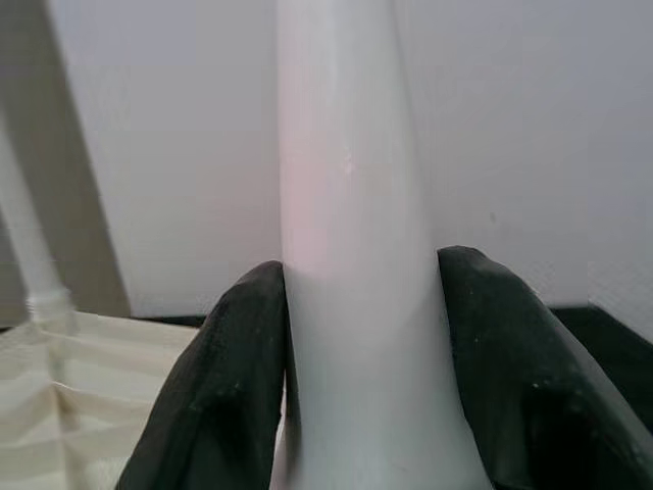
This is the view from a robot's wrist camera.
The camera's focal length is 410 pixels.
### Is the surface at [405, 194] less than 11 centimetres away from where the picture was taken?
yes

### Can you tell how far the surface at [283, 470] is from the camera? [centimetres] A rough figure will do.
8

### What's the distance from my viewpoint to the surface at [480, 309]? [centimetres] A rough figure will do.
7

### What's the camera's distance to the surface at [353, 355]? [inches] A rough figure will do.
3

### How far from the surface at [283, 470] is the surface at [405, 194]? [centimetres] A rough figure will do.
6

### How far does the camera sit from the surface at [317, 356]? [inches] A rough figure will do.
3

